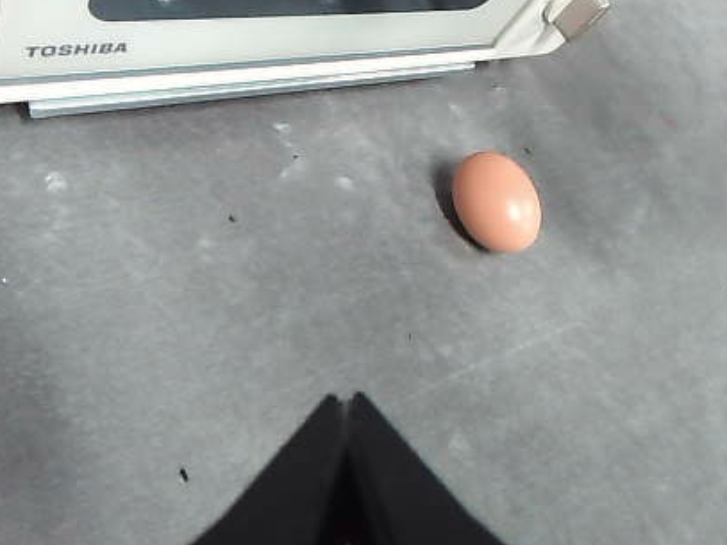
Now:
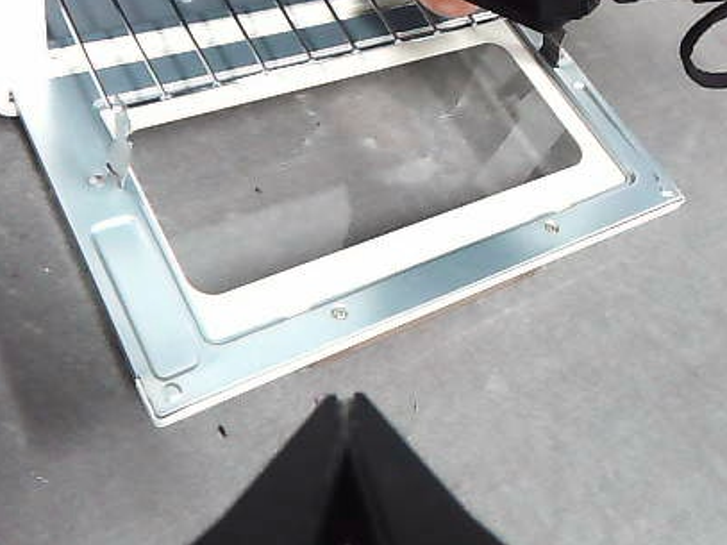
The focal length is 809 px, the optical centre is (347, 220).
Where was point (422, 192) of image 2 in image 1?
[394, 238]
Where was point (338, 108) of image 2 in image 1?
[316, 142]
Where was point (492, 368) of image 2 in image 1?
[455, 425]
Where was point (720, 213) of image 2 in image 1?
[664, 287]
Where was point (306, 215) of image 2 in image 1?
[280, 248]
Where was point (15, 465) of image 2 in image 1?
out of view
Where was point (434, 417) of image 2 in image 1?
hidden
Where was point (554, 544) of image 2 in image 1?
out of view
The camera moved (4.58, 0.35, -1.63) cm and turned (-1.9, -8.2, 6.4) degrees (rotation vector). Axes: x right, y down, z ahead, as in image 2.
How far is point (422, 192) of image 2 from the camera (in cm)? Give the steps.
In image 1: (394, 238)
Lens distortion: small
Without the rotation = (394, 238) rotated by (1.9, 8.2, -6.4) degrees = (512, 199)
Parallax in x = 512 − 422 = 90 px
Pixels from centre = 512 − 347 = 165 px
Depth = (focal length × move right − pixels from centre × move ahead) / parallax = (809 × 4.58 − 165 × (-1.63)) / 90 = (3705.22 − (-268.95)) / 90 = 3974.17 / 90 = 44.2 cm
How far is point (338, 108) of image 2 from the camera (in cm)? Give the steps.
In image 1: (316, 142)
Lens distortion: small
Without the rotation = (316, 142) rotated by (1.9, 8.2, -6.4) degrees = (422, 112)
Parallax in x = 422 − 338 = 84 px
Pixels from centre = 422 − 347 = 75 px
Depth = (focal length × move right − pixels from centre × move ahead) / parallax = (809 × 4.58 − 75 × (-1.63)) / 84 = (3705.22 − (-122.25)) / 84 = 3827.47 / 84 = 45.6 cm
